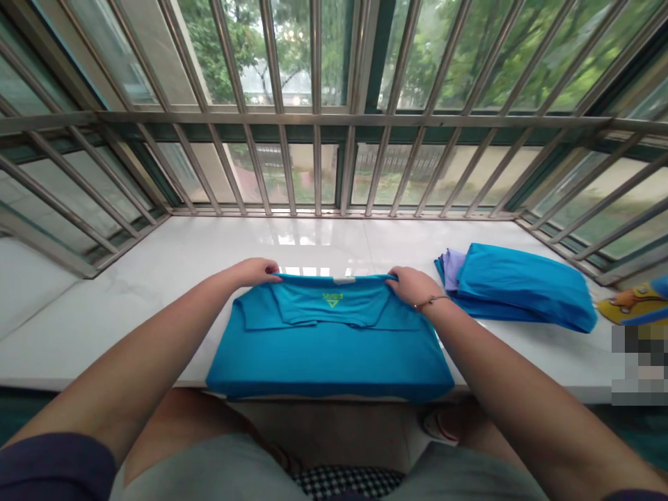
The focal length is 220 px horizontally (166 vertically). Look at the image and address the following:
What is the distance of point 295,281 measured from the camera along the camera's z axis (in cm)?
54.3

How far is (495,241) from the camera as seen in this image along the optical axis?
0.90 metres

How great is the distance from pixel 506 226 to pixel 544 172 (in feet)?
0.90

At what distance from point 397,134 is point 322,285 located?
61.0 cm

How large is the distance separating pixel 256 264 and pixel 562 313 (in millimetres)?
644

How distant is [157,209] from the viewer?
846mm

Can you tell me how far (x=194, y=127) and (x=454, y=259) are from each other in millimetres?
927

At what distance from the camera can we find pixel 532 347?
50.6 cm

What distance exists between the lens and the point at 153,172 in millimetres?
738

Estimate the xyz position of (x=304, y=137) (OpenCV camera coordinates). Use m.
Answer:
(-0.094, -0.472, 0.657)

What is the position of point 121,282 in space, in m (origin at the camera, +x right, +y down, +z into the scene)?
(-0.595, 0.118, 0.588)

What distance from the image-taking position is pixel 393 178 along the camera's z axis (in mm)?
5035

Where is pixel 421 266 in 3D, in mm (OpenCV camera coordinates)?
(413, 98, 1043)

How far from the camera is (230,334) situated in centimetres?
46.7

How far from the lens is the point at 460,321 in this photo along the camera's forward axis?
0.35m

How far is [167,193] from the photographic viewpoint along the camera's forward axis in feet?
2.69

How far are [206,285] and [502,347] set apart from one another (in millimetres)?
470
